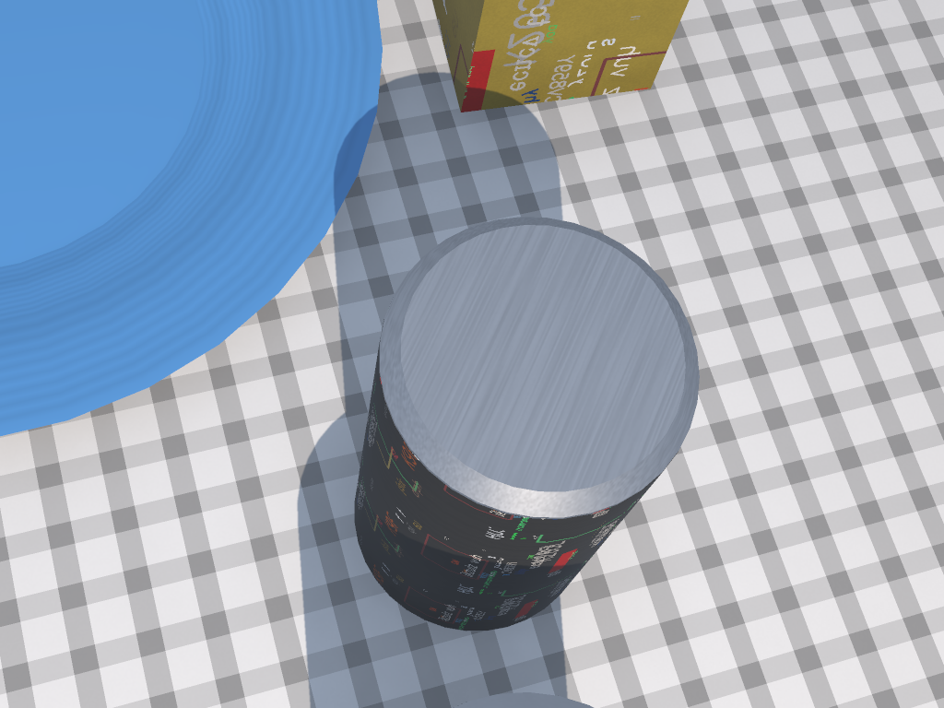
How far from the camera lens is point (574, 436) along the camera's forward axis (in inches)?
10.52

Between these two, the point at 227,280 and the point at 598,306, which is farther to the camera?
the point at 227,280

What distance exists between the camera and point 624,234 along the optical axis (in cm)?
42.6

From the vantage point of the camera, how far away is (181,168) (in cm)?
41.0

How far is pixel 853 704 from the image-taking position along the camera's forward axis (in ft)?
1.241

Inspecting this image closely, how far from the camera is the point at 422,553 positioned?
1.031ft

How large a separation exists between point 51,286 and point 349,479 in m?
0.101

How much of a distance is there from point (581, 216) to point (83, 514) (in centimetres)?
17.4

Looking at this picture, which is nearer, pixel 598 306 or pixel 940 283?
pixel 598 306

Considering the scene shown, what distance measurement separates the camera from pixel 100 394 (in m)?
0.370

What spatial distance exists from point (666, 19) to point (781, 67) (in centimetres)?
6.5

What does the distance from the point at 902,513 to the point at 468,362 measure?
0.189 meters

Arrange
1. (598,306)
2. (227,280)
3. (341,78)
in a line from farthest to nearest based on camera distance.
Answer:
1. (341,78)
2. (227,280)
3. (598,306)

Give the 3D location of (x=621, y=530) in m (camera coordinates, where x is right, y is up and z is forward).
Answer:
(0.043, -0.050, 0.389)

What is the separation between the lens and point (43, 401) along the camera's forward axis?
368mm

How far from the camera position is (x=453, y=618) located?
1.167 feet

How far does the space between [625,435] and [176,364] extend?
15.5 cm

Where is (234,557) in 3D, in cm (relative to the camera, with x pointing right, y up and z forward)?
(-6.5, -5.6, 37.3)

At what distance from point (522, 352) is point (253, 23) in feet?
0.666

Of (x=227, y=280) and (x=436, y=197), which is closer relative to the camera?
(x=227, y=280)

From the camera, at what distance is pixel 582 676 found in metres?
0.372

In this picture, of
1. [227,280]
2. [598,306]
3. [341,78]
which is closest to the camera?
[598,306]

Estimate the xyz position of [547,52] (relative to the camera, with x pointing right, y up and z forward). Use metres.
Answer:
(0.023, 0.092, 0.413)
